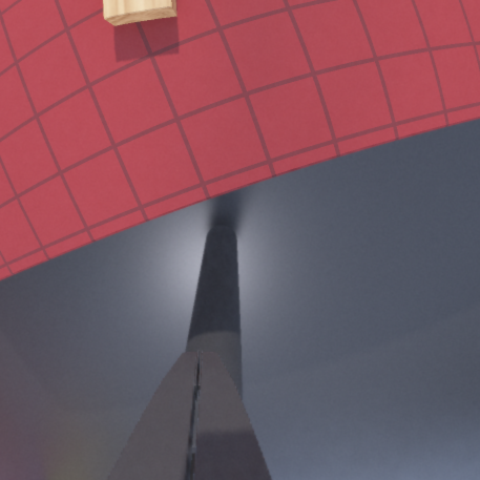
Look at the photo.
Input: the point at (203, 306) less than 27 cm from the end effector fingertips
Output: no
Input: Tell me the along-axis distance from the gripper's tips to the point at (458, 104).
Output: The point at (458, 104) is 10.8 cm ahead.
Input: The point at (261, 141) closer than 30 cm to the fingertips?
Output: yes
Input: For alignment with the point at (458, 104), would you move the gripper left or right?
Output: I'm going with right.
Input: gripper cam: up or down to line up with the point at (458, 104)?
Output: Up, in its own frame.
